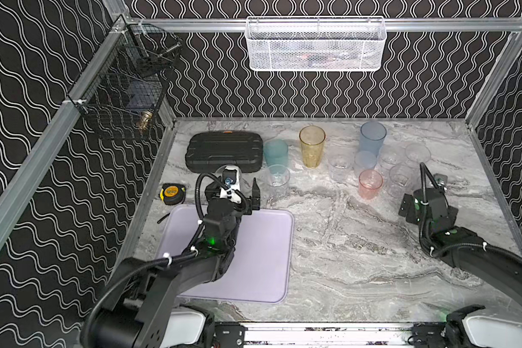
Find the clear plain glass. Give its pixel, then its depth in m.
(341, 162), 1.075 m
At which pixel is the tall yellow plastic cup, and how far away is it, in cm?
(312, 139), 99.6 cm
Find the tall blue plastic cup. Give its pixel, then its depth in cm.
(372, 134), 99.4 cm
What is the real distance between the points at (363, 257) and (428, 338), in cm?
24.2
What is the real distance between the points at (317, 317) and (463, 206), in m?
0.565
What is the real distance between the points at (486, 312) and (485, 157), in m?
0.691
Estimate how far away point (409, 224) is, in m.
0.956
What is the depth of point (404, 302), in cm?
82.5
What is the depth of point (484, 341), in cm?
60.6
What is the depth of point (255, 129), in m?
1.200
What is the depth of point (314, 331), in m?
0.784
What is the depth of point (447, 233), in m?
0.670
